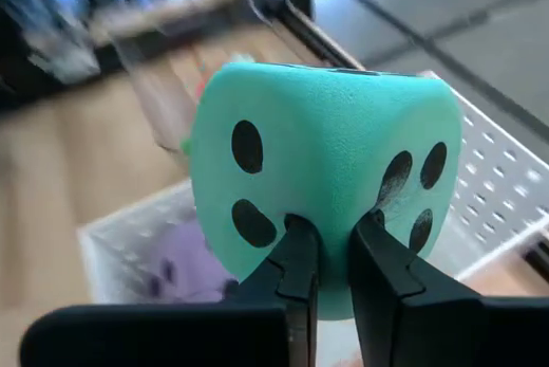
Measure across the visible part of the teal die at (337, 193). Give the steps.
Physical span ≈ 10.1 cm
Edge pixels: (194, 182), (447, 203)
Apparent span = √((447 - 194)² + (203 - 182)²) = 254 px
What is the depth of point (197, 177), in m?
0.132
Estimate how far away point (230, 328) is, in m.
0.036
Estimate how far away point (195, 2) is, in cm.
55.1
